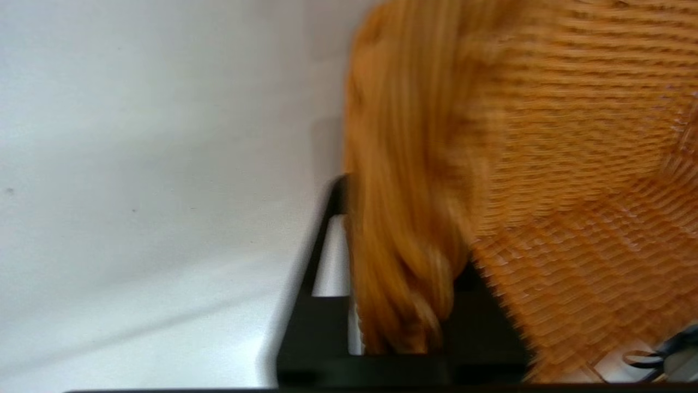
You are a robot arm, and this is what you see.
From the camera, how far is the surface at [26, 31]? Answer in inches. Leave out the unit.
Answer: 3.7
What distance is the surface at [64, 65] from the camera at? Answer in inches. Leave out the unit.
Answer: 4.0
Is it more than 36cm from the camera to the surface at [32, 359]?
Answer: no
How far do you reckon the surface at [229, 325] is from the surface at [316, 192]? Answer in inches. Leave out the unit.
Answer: 3.9
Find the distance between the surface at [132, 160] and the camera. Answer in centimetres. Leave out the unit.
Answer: 12.5
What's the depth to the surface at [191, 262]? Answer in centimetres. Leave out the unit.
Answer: 16.4
